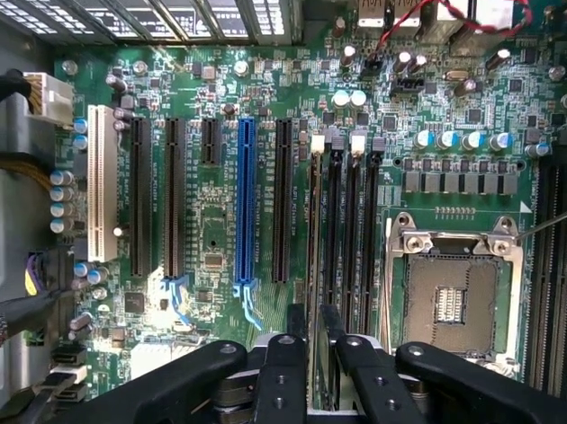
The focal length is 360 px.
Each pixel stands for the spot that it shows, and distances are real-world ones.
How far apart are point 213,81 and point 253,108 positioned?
0.089 ft

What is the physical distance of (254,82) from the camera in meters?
0.198

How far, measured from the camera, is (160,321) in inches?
8.16

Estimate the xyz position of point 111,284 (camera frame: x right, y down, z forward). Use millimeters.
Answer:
(-102, 43, 208)

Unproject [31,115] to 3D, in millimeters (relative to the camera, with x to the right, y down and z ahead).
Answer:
(-130, -50, 180)

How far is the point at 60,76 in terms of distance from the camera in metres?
0.202

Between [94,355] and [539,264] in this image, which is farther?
[94,355]

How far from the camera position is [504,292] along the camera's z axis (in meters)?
0.195

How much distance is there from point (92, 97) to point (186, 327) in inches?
5.65

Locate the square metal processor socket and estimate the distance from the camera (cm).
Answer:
(451, 296), 19.6 cm

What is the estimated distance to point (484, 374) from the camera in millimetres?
89

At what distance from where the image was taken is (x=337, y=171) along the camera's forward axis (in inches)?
7.59

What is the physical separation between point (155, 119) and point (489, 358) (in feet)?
0.762

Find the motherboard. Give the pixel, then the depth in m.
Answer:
(213, 239), 0.203 m

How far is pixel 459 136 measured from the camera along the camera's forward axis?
193 millimetres

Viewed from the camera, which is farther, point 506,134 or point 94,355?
point 94,355

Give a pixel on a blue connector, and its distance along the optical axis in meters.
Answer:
[244,202], 0.194 meters

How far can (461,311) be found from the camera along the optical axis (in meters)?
0.196

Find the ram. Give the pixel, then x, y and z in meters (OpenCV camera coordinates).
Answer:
(315, 248), at (0.018, 0.020, 0.197)

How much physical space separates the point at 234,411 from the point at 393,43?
0.621 ft
